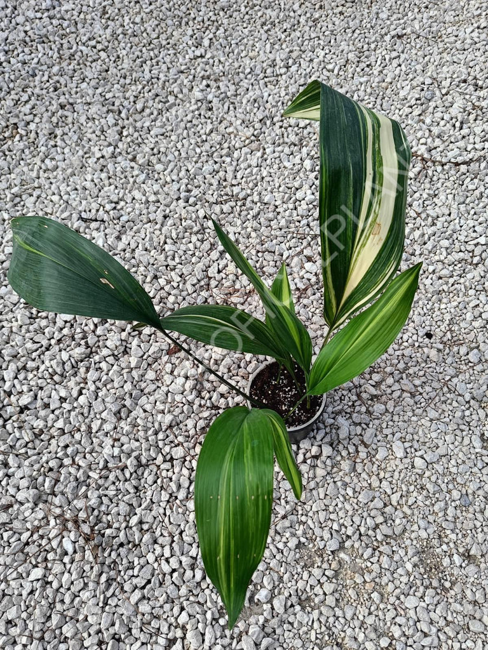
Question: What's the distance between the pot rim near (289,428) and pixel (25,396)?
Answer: Roughly 52 cm in a straight line.

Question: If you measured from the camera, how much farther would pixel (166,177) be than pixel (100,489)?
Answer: 42 cm farther.

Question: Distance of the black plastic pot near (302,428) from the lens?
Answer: That's 144 cm.

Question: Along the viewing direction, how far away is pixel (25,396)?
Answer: The depth is 159 cm.

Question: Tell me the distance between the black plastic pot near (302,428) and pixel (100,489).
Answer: Around 38 cm, point to point.

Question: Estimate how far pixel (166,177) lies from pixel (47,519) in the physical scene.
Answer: Looks like 83 cm.

